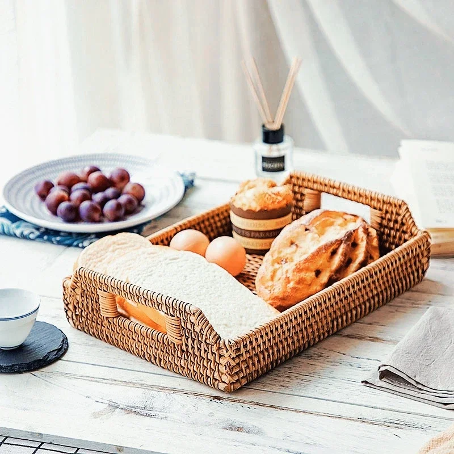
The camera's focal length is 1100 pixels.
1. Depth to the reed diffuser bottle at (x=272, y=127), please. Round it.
167 centimetres
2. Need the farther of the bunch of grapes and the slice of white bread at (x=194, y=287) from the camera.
The bunch of grapes
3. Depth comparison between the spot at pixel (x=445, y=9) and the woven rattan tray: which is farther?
The spot at pixel (x=445, y=9)
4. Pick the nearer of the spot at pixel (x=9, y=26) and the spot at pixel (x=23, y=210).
The spot at pixel (x=23, y=210)
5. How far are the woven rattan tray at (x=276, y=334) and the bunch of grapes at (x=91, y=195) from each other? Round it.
50 centimetres
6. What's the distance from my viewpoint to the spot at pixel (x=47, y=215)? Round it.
155 centimetres
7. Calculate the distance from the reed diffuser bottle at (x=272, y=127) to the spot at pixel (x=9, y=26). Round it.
64 centimetres
